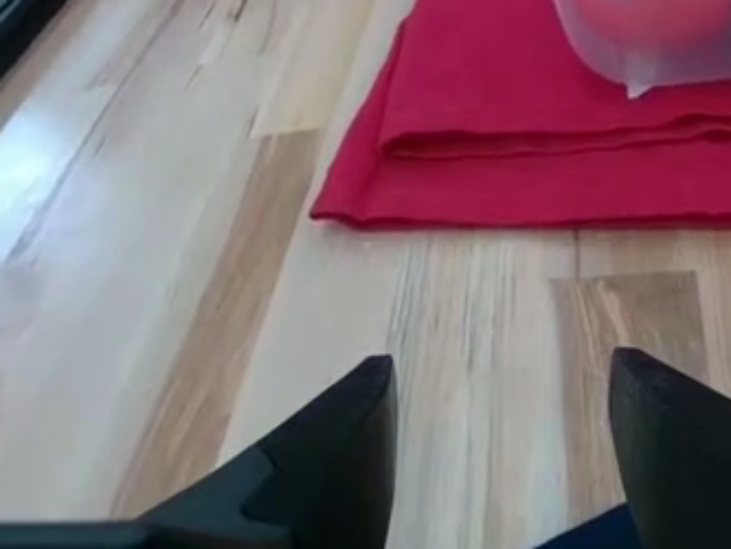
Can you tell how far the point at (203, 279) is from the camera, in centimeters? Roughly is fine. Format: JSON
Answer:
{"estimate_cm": 26}
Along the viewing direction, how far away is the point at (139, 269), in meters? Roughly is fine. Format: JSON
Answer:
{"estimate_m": 0.27}
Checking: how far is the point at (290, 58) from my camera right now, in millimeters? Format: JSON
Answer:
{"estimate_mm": 335}
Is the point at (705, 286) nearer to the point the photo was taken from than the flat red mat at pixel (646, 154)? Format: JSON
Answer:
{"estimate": true}
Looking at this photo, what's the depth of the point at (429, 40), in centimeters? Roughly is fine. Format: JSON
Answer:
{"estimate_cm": 28}
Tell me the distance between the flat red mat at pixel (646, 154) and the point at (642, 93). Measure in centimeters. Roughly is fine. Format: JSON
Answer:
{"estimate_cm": 3}
